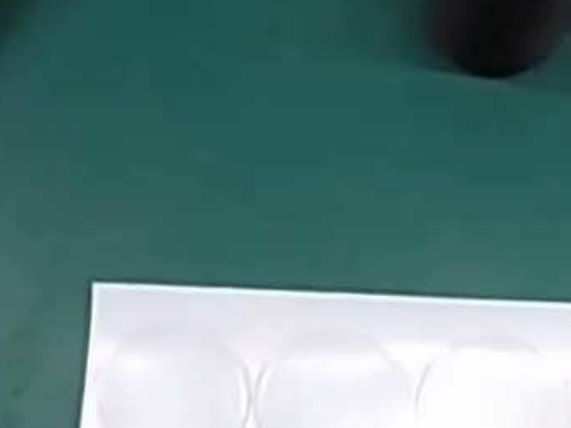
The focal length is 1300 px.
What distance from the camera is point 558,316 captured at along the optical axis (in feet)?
1.096

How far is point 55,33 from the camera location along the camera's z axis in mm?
358

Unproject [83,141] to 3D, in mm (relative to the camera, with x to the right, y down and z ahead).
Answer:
(-54, -19, 352)

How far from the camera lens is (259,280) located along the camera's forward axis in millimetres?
362

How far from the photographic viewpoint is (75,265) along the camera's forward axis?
34.5cm

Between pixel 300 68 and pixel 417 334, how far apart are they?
8.6 cm

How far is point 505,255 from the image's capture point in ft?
1.226

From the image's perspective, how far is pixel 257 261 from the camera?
1.190 feet

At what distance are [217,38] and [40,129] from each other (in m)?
0.055

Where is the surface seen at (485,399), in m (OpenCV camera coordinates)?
(0.051, 0.047, 0.330)

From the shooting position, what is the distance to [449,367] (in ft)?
1.090

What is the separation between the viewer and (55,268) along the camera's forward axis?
1.126ft

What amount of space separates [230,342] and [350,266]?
48 millimetres

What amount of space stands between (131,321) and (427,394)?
7.9 centimetres

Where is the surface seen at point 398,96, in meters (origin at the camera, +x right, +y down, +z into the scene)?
(0.032, -0.034, 0.374)

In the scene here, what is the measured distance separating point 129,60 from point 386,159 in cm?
7.7

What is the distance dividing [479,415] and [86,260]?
0.110 metres

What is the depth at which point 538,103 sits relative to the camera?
1.234 feet
